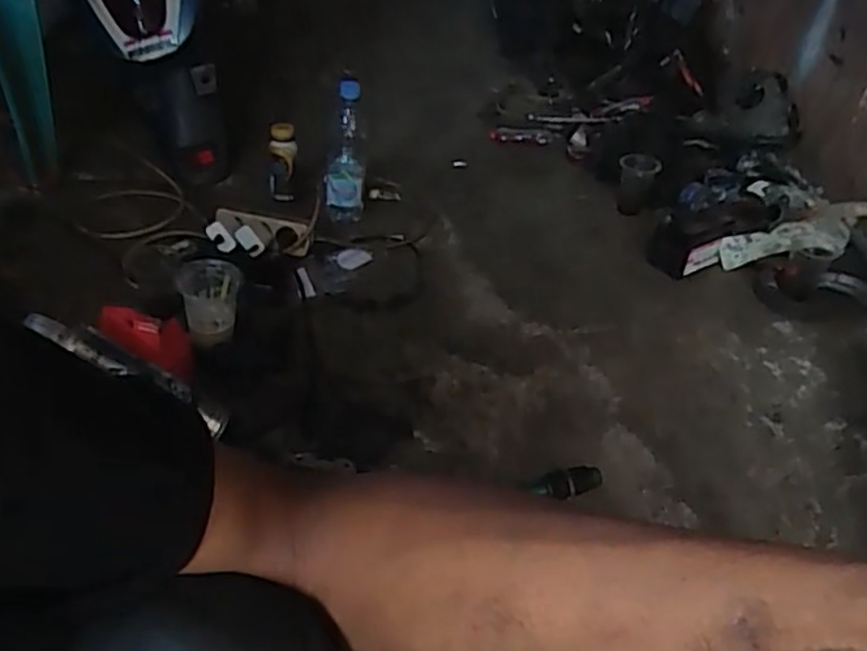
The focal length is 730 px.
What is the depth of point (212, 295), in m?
0.98
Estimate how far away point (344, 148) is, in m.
1.20
